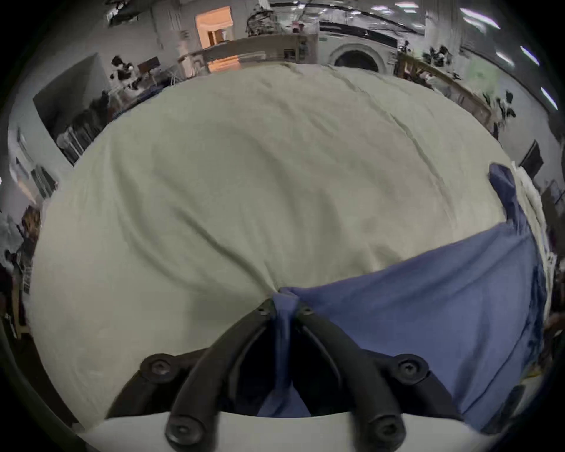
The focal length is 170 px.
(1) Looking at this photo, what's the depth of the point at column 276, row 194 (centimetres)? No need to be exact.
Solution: 13
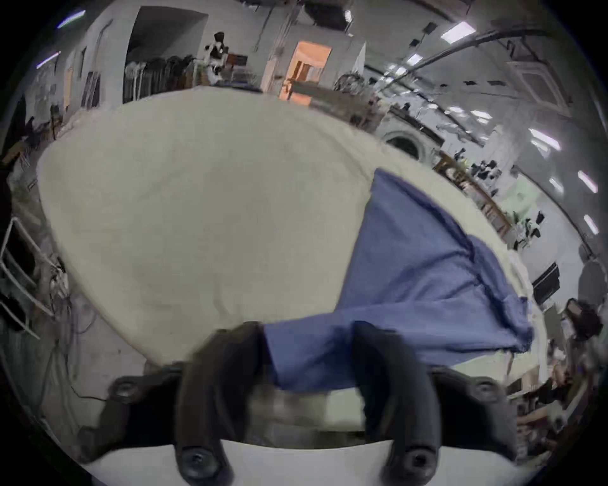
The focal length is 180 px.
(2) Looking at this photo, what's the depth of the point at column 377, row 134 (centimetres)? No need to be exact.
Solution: 127
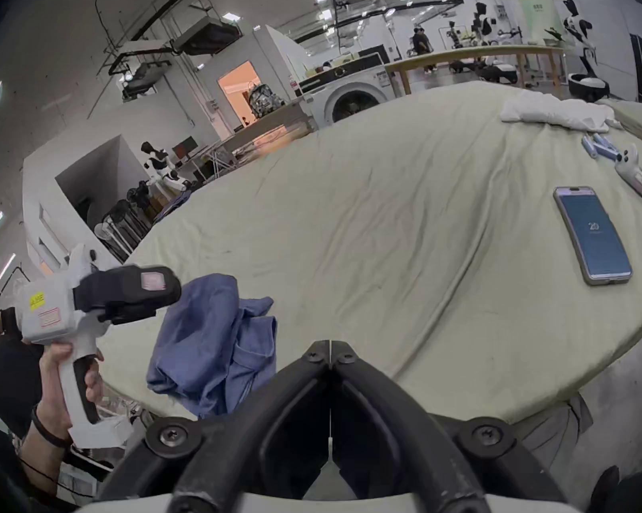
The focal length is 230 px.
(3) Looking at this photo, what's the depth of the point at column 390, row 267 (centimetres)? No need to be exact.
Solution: 26
